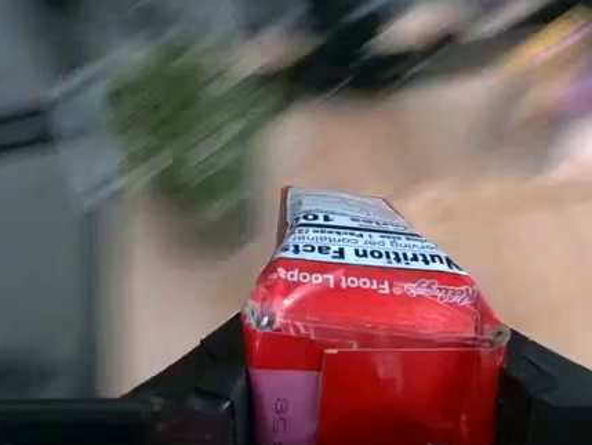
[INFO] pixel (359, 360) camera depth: 61 millimeters
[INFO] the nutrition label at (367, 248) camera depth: 78 millimeters
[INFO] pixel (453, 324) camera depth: 63 millimeters
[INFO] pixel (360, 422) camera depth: 63 millimeters
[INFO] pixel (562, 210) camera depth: 341 millimeters
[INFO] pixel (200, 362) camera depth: 67 millimeters
